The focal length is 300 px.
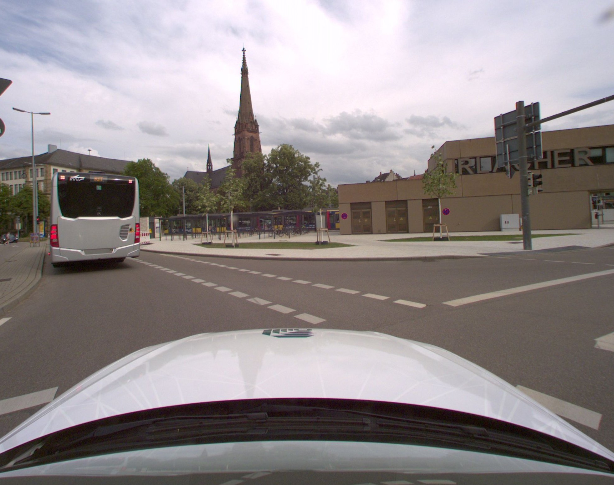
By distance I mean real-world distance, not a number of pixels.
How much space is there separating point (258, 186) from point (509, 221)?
2275 inches

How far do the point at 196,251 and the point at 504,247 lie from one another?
14591 mm

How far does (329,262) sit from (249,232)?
3275cm

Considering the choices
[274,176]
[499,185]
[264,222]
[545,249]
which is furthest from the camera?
[274,176]

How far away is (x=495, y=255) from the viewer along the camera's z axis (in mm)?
11887

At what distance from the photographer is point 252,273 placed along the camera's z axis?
8.72m

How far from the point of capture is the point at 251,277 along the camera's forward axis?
8050 millimetres

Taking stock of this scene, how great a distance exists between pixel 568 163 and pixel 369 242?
17.4 m

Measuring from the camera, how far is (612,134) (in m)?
23.3

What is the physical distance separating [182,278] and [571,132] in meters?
29.3

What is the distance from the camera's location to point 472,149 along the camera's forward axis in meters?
25.2

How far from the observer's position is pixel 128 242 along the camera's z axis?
31.7 feet

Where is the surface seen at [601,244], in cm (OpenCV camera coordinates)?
(1289, 0, 1456)

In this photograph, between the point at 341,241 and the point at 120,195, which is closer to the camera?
the point at 120,195

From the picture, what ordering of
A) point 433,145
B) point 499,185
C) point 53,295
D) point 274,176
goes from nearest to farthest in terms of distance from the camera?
point 53,295
point 433,145
point 499,185
point 274,176

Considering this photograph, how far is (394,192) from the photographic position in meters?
26.8

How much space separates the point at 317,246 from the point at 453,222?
13714mm

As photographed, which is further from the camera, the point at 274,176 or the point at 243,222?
the point at 274,176

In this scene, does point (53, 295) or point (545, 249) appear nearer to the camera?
point (53, 295)

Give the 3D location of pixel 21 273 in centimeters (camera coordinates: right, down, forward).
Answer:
(-896, 95, 891)

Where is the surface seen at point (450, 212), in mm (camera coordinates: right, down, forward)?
(11674, -2525, 25919)

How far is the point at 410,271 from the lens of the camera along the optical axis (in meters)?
8.46

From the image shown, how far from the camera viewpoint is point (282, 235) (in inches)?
1326
